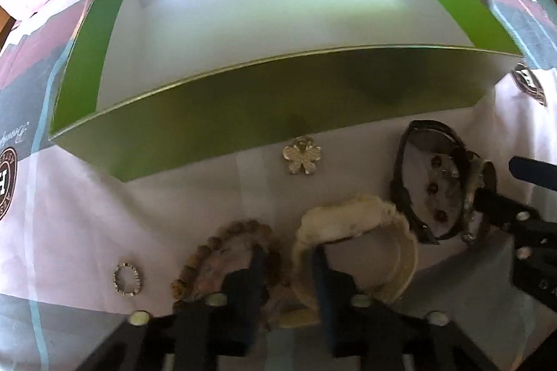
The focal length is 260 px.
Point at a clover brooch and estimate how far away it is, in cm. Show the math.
Pixel: (302, 158)
Endpoints: (283, 156), (321, 154)
Size in pixels = sqrt((321 - 283)^2 + (156 - 154)^2) = 38 px
True size: about 2.1 cm
Depth = focal length * true size / size in pixels = 260 * 2.1 / 38 = 14.4 cm
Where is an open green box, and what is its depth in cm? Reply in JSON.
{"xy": [245, 98], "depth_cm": 10.0}
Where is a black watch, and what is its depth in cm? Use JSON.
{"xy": [416, 181], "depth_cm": 14.8}
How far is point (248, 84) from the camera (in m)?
0.092
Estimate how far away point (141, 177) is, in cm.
14.3
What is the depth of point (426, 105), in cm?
14.9
